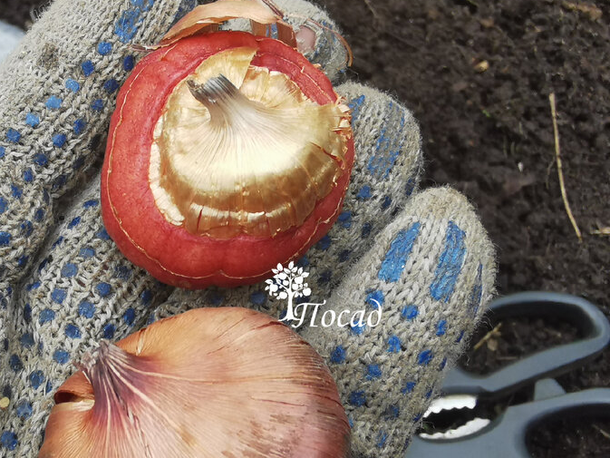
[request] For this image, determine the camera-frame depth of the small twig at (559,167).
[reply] approx. 44.0 cm
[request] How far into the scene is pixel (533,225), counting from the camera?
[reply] approx. 43.5 cm
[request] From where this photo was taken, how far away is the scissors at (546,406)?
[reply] approx. 39.2 cm
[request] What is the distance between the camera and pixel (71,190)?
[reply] approx. 38.6 cm
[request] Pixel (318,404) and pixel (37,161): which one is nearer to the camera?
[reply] pixel (318,404)
